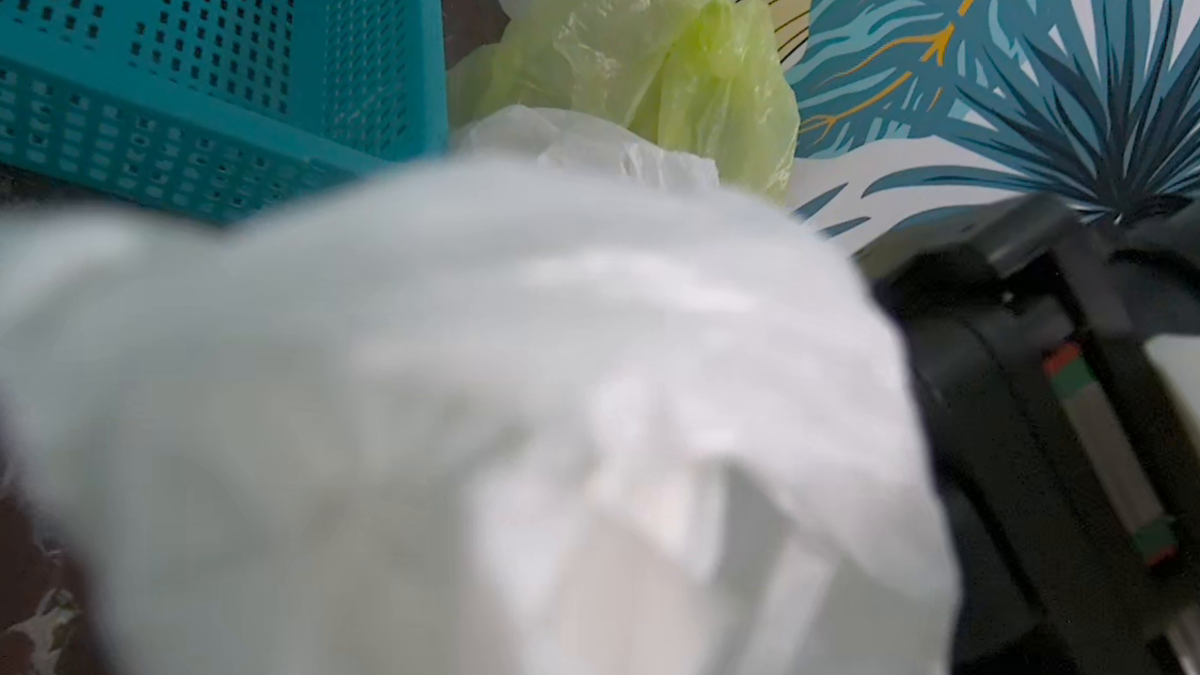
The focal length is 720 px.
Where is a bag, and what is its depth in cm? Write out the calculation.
Location: (633, 45)
Opposite edges: (506, 29), (792, 93)
Apparent span = √((792 - 506)² + (93 - 29)²) = 293 px
Physical span ≈ 19.6 cm
Distance = focal length × physical span / apparent span = 720 × 19.6 / 293 = 48.2 cm
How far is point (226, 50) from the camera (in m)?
0.419
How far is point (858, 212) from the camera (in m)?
0.765
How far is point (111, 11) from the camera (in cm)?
38.1
